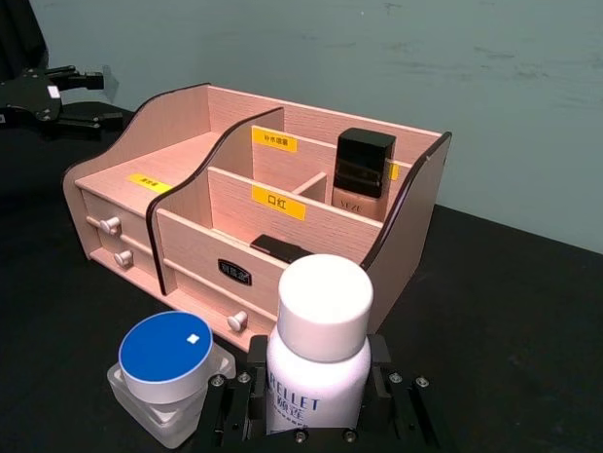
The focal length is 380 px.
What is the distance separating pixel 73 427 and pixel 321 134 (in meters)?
0.303

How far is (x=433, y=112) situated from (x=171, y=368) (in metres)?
0.407

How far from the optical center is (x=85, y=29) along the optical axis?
0.776 meters

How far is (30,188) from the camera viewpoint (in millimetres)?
496

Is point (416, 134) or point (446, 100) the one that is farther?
point (446, 100)

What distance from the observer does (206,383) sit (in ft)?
0.725

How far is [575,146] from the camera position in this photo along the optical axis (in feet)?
1.307

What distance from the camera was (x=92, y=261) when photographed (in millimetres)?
372

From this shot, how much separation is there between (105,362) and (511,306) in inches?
13.16

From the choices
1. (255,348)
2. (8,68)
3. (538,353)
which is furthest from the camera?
(8,68)

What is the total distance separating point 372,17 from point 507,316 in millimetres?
362

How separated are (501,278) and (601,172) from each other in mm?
160

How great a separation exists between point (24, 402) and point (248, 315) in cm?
15.5

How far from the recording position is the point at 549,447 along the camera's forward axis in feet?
0.764

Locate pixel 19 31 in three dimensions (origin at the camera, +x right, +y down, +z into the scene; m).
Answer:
(-0.620, -0.429, 0.836)

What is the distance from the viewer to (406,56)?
17.88 inches

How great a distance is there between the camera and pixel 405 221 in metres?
0.270

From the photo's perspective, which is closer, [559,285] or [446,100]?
[559,285]

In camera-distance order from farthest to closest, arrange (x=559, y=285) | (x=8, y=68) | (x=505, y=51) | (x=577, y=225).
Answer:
(x=8, y=68)
(x=577, y=225)
(x=505, y=51)
(x=559, y=285)

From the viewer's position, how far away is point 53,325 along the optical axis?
0.987ft

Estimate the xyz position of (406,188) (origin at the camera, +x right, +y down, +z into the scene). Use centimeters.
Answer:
(6.8, -2.5, 24.9)

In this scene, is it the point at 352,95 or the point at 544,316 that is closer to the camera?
the point at 544,316

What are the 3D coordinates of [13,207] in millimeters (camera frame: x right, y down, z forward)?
(-345, -22, 452)
